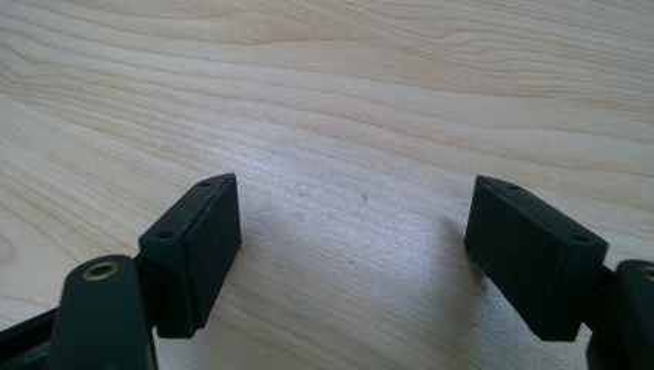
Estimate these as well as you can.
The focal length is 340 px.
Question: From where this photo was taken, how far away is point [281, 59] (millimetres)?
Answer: Roughly 171 millimetres from the viewpoint.

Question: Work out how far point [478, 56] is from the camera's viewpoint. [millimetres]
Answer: 167 millimetres or so.

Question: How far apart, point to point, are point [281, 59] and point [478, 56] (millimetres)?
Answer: The distance is about 99 millimetres.

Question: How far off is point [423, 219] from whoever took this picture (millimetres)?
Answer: The camera is 134 millimetres from point [423, 219].

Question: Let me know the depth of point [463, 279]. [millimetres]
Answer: It's about 125 millimetres away.

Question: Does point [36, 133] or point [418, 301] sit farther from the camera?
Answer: That's point [36, 133].

